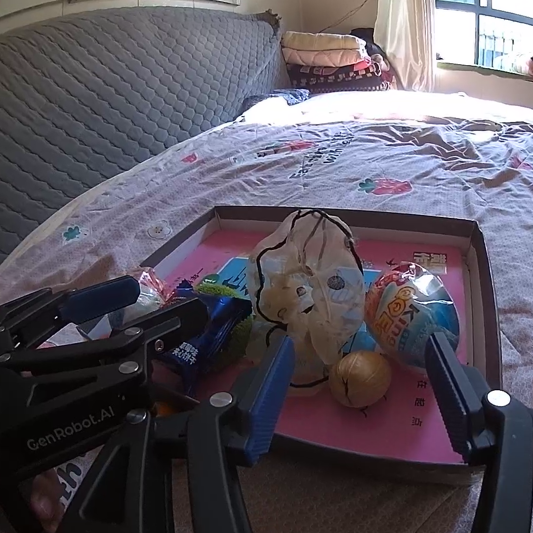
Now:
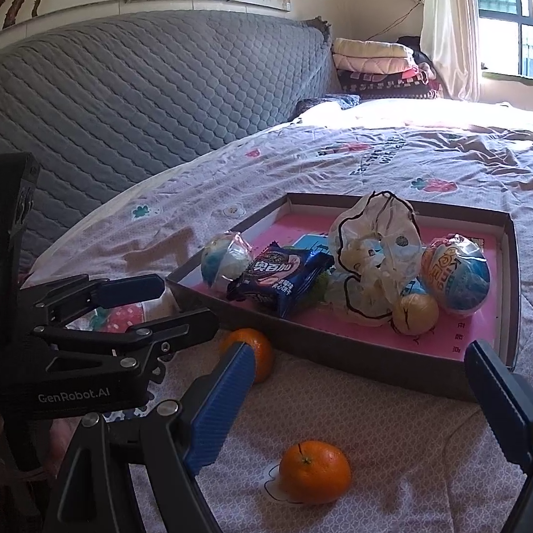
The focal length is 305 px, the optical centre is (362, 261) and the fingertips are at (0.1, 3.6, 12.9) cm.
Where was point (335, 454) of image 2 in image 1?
out of view
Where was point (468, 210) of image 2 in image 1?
[425, 220]
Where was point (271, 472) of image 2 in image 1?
out of view
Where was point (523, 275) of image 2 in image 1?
[497, 300]
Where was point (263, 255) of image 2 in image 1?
[170, 300]
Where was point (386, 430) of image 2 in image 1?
[331, 532]
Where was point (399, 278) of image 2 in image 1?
[336, 332]
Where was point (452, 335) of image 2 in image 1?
[411, 400]
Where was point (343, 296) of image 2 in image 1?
[266, 354]
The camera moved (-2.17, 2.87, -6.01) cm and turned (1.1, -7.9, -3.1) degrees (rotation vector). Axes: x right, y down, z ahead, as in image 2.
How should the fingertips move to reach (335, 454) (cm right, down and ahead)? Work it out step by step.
Match in image 1: out of view, so can't triangulate
Estimated depth ~ 13.6 cm
Right of the camera ~ -1.4 cm
Down from the camera ~ 10.1 cm
From the fingertips = (right, down, depth) - fingertips = (-1.4, 10.1, 13.6) - (0.1, 3.6, 12.9) = (-1.5, 6.5, 0.7) cm
Between the fingers? no
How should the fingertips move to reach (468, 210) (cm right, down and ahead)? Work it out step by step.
Match in image 1: (425, 220)
Lens distortion: too large to triangulate
Estimated depth ~ 33.5 cm
Right of the camera ~ 12.3 cm
Down from the camera ~ -5.9 cm
From the fingertips = (right, down, depth) - fingertips = (12.3, -5.9, 33.5) - (0.1, 3.6, 12.9) = (12.2, -9.5, 20.6) cm
Between the fingers? no
